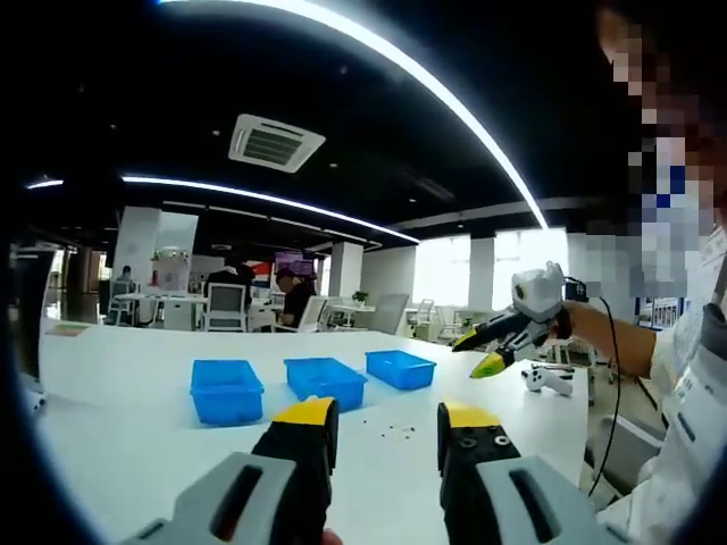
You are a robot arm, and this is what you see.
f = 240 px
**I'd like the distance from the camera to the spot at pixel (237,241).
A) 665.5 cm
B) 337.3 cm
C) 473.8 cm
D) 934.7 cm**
C

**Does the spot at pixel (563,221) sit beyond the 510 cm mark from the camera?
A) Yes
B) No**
B

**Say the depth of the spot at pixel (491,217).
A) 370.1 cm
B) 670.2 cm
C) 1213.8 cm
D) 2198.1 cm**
A

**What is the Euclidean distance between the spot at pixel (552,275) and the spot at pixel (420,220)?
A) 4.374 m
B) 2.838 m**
A

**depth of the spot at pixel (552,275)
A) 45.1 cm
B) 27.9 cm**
B

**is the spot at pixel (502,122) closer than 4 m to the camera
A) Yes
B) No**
A

